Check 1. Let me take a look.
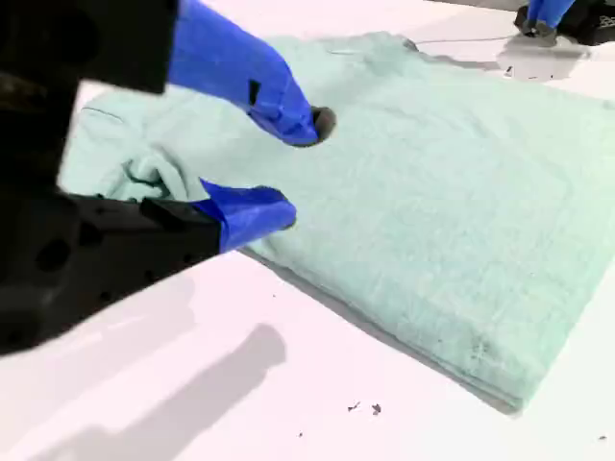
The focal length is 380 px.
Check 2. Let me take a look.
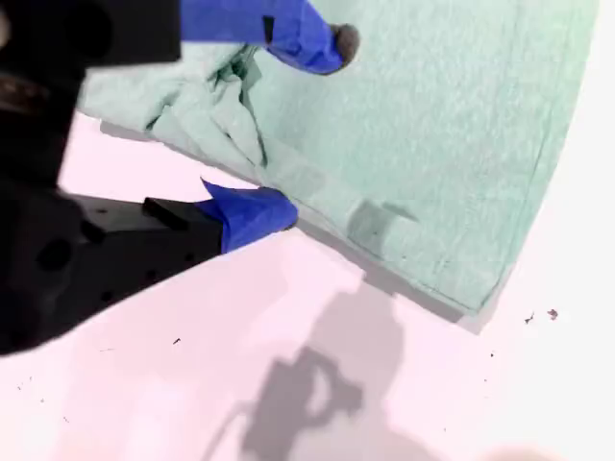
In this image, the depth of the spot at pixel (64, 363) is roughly 23.1 cm.
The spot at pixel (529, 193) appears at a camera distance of 10.7 cm.
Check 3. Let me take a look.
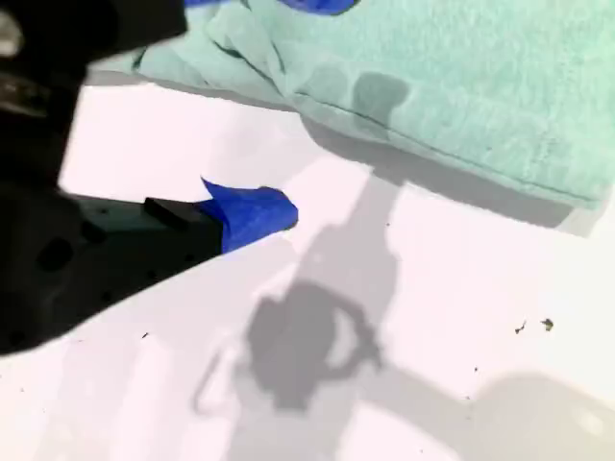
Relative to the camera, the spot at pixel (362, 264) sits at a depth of 11.8 cm.
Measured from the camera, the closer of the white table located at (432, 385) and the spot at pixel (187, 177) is the white table located at (432, 385).
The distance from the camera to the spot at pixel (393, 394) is 10.9 cm.
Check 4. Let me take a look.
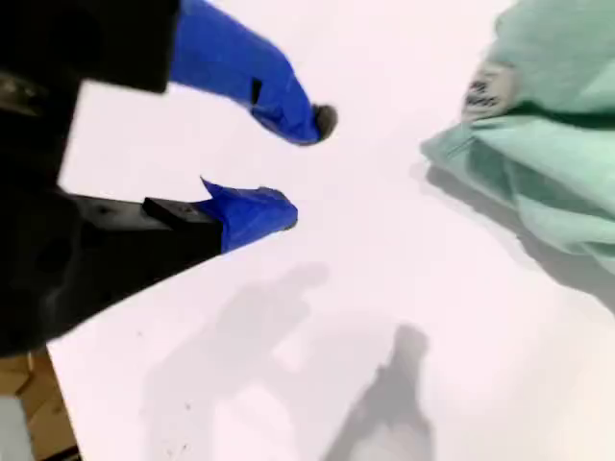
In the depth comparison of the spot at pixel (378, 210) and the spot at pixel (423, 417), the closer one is the spot at pixel (423, 417).
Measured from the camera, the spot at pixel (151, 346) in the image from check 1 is 12.1 cm away.
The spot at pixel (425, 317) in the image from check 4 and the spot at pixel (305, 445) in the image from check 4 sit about 7.6 cm from each other.
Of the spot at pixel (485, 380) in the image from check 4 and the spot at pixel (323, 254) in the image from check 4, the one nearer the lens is the spot at pixel (485, 380) in the image from check 4.
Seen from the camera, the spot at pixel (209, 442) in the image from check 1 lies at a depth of 10.2 cm.
